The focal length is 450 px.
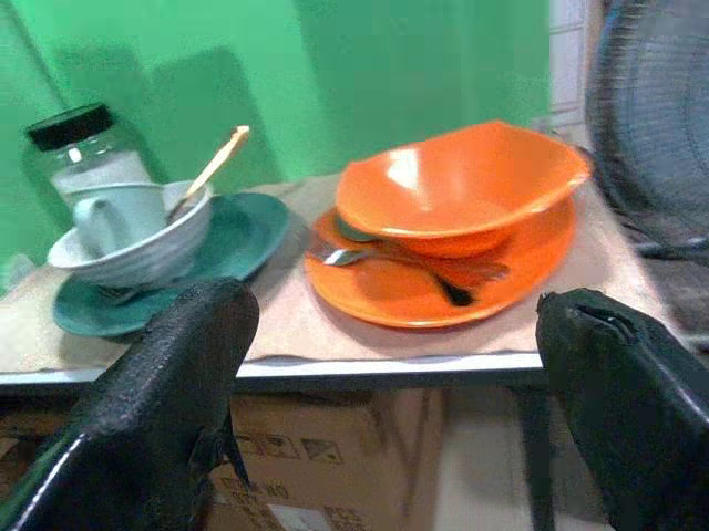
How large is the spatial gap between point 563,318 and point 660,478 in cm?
3.2

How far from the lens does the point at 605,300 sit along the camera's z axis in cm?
8.6

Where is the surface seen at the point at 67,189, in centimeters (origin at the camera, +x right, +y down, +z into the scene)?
(-33.6, -8.8, 51.5)

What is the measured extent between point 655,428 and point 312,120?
51.5cm

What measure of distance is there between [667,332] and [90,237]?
388mm

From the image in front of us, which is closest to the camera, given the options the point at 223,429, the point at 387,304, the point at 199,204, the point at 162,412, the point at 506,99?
the point at 162,412

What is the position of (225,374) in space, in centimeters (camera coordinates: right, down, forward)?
(-2.5, 2.0, 8.4)

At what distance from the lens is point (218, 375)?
0.080 metres

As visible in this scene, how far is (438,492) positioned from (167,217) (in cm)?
72.7

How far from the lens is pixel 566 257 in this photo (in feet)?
1.035

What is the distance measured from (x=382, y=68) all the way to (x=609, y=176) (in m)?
0.312

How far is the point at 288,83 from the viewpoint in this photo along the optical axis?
1.673ft

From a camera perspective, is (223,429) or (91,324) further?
(91,324)

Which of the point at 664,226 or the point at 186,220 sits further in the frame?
the point at 664,226

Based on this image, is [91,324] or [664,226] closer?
[91,324]

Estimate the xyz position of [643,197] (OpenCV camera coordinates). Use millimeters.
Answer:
(351, -84, 552)

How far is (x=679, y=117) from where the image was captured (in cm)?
48.8

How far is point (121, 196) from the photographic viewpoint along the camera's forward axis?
1.219 feet

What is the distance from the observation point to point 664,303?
26.4cm

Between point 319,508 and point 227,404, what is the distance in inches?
28.60

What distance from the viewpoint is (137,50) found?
1.684 ft

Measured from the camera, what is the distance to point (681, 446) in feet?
0.194

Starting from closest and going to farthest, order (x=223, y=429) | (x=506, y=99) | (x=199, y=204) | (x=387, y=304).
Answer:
(x=223, y=429) < (x=387, y=304) < (x=199, y=204) < (x=506, y=99)
